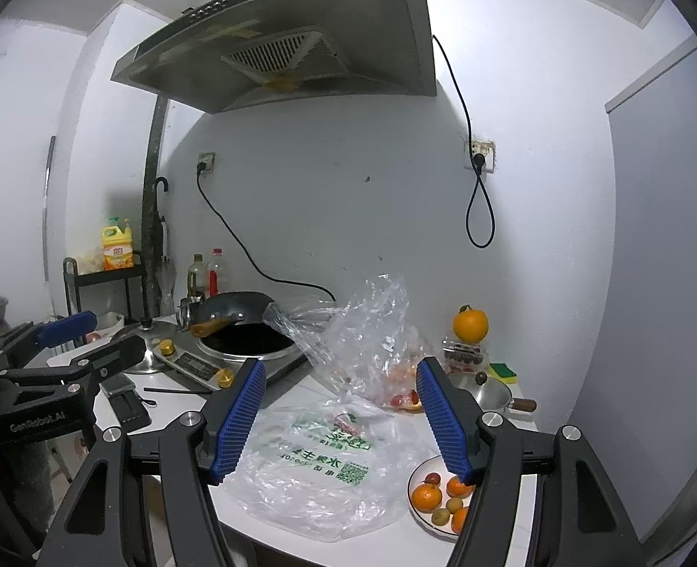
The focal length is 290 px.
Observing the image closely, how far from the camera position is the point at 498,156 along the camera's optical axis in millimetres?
712

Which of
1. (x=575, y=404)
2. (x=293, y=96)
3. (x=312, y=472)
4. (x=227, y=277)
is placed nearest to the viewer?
(x=312, y=472)

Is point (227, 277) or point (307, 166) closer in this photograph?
point (307, 166)

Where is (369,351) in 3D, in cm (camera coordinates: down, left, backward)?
(14.7, -4.5, -61.3)

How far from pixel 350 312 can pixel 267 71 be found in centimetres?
72.6

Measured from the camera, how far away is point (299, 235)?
0.930 m

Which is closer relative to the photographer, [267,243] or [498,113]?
[498,113]

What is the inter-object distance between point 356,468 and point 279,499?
0.144 m

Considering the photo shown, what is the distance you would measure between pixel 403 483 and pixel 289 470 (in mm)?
186

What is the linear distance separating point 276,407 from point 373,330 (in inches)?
10.65

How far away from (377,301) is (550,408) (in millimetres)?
756

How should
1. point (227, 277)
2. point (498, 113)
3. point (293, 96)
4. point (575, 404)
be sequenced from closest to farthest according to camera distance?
1. point (575, 404)
2. point (498, 113)
3. point (293, 96)
4. point (227, 277)

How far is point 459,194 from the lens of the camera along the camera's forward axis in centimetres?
76.6

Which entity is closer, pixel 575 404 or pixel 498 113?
pixel 575 404

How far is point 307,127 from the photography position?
87.0 cm

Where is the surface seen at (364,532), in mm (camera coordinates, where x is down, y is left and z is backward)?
(336, -24, -284)

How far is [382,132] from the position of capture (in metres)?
0.802

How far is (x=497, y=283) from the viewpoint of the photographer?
76.9 centimetres

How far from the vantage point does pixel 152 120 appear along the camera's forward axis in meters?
0.980

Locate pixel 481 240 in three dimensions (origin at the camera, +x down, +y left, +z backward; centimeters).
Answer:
(-12.4, -38.1, -76.7)

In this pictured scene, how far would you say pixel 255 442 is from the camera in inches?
17.52

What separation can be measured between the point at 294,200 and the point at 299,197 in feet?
0.066

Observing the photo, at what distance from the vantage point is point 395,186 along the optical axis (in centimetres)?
81.9
